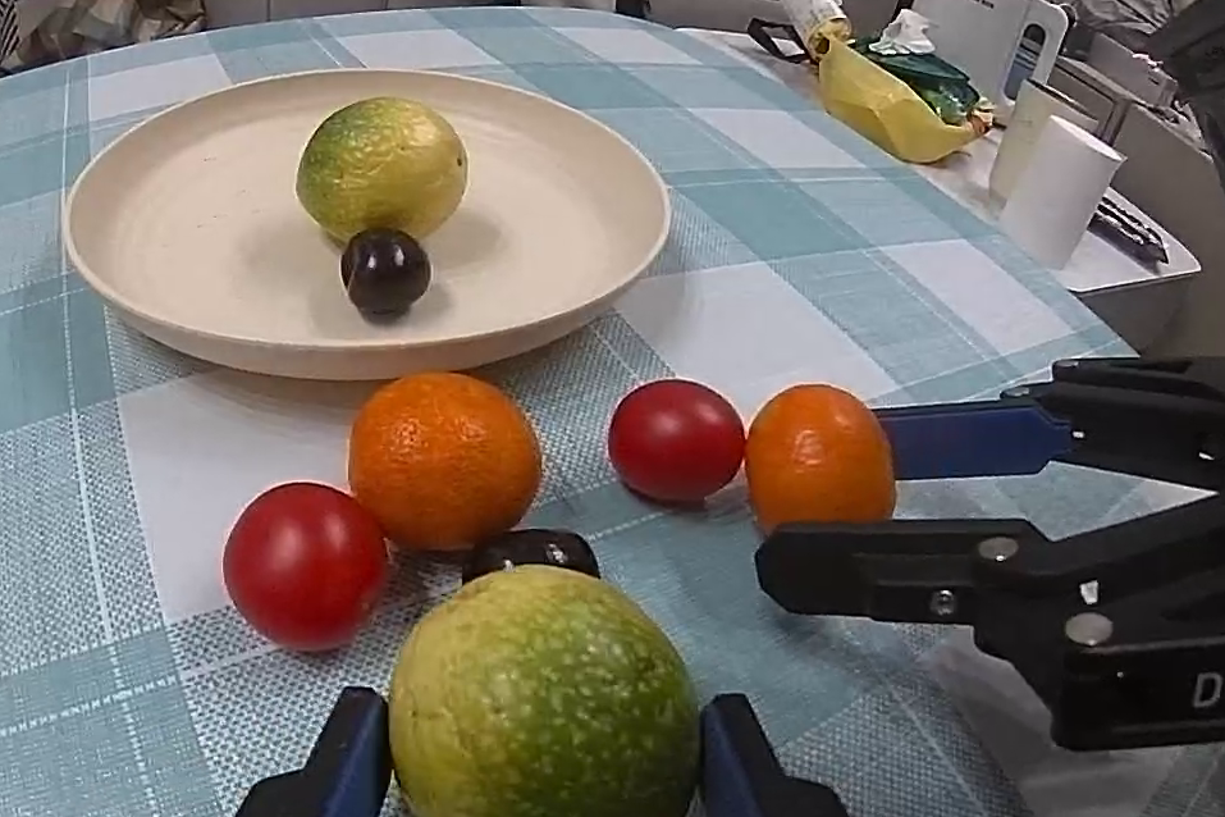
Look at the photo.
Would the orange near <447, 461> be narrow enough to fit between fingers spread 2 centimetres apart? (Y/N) N.
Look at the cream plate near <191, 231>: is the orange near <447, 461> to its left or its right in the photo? Right.
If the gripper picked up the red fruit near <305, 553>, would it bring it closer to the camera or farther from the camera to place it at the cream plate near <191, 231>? Farther.
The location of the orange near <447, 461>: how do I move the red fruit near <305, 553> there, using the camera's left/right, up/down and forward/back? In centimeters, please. 2.5 centimetres to the right, 1.8 centimetres up, 1.3 centimetres forward.
